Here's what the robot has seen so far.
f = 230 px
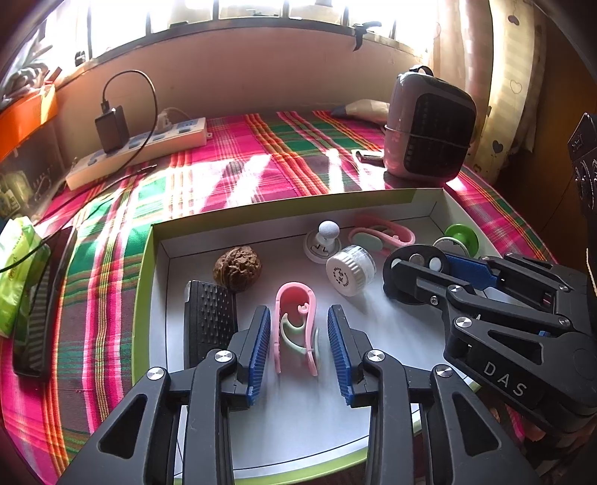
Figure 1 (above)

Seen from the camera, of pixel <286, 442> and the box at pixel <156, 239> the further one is the box at pixel <156, 239>.
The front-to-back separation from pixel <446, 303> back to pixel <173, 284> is 0.047 metres.
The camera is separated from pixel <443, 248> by 0.145 metres.
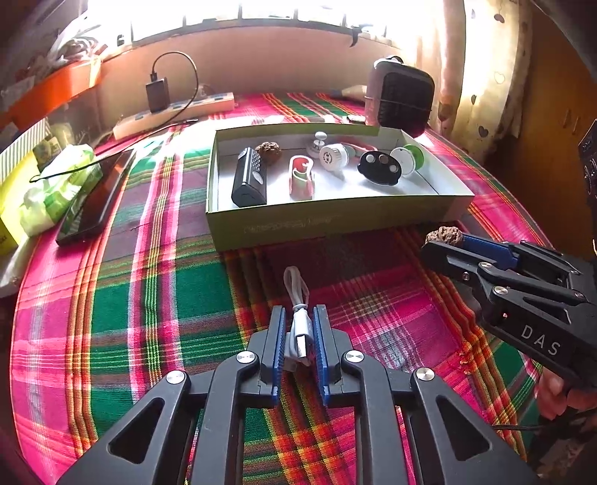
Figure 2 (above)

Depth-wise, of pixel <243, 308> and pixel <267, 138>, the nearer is pixel <243, 308>.
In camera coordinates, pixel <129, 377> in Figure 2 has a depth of 0.095 metres.
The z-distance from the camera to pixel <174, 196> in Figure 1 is 0.203 metres.
